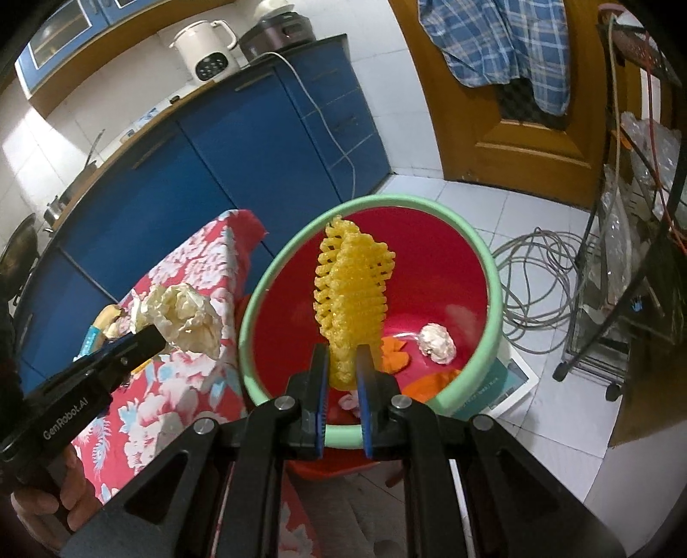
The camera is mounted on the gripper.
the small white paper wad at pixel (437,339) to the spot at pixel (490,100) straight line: 88.4 cm
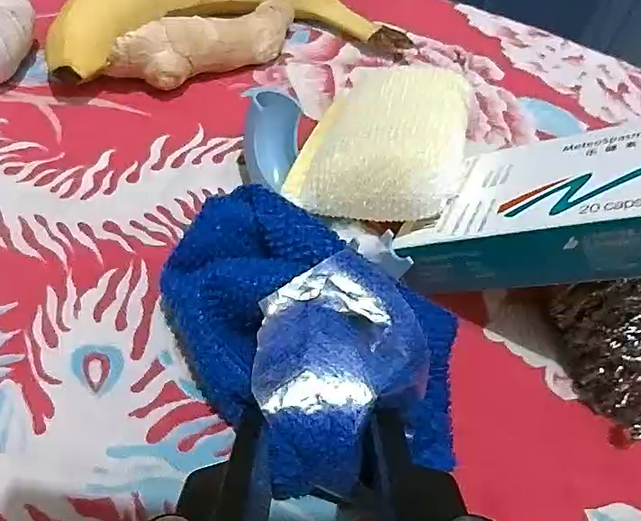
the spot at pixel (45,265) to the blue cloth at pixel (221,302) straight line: 6.3 cm
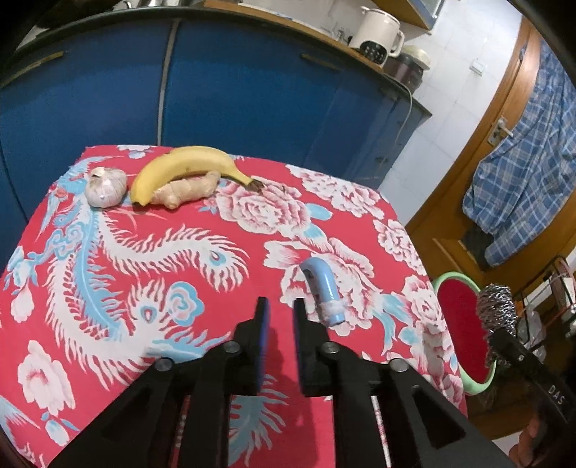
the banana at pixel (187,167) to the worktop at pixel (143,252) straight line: 12.4 cm
